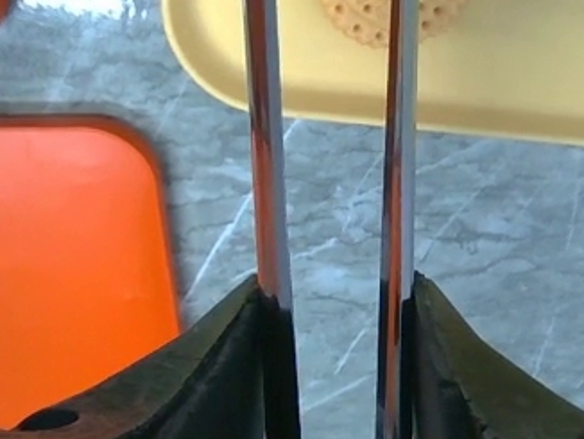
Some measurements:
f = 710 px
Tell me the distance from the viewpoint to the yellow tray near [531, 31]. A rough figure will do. Approx. 23 cm
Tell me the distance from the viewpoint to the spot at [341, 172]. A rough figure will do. Approx. 26 cm
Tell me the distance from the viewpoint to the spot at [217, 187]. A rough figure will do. Approx. 26 cm
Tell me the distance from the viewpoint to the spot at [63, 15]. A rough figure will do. Approx. 23 cm
